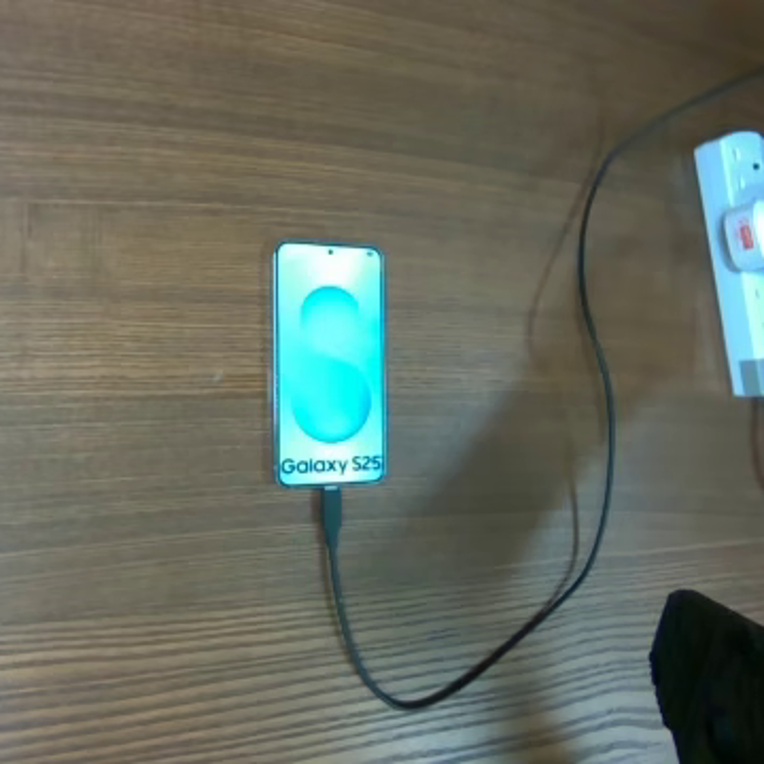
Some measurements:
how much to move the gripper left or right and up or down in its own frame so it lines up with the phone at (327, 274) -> Right 0.001 metres / down 0.053 metres.
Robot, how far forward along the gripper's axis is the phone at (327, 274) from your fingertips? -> Roughly 0.334 metres.
